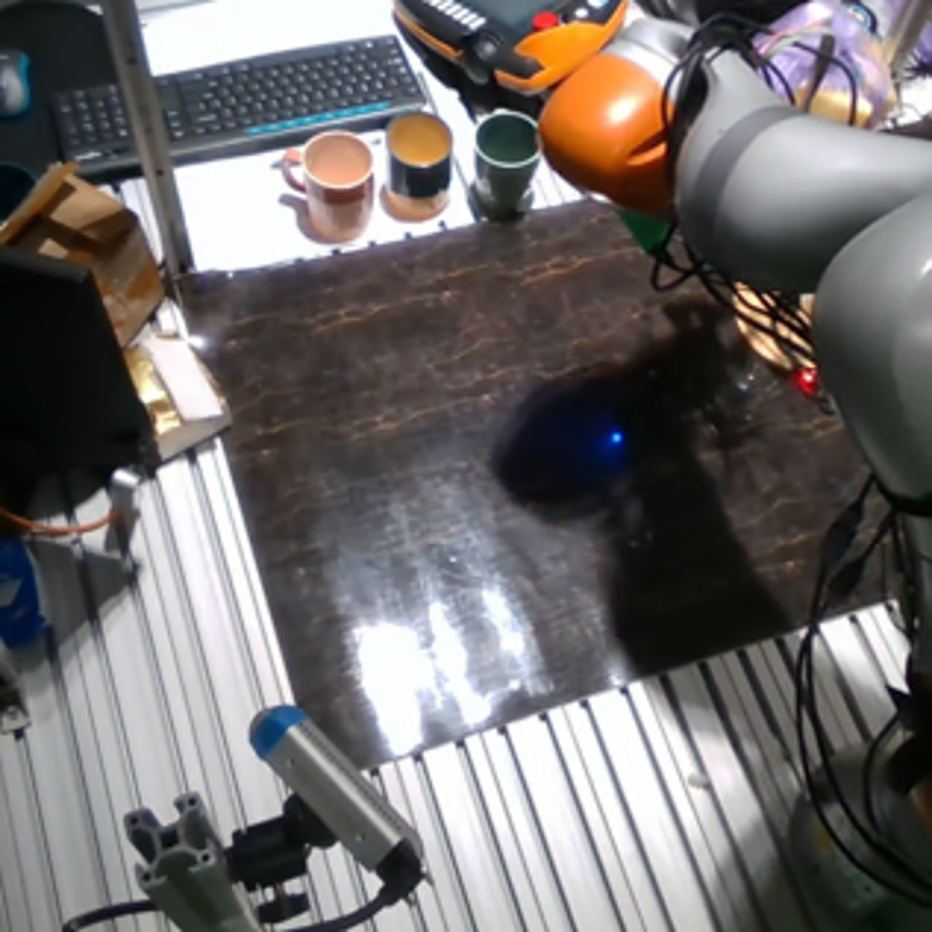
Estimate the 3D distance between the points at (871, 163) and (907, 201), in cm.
4.1
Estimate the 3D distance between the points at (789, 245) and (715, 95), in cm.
15.6
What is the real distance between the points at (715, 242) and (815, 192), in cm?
8.8
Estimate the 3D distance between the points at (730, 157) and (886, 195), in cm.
11.9
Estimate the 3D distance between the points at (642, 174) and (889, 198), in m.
0.26
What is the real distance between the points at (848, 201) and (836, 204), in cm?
0.8
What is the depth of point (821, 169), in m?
0.94
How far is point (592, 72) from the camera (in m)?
1.11
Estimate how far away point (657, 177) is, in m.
1.13
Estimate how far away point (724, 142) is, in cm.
98.2
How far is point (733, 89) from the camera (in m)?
1.03
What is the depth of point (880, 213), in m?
0.93
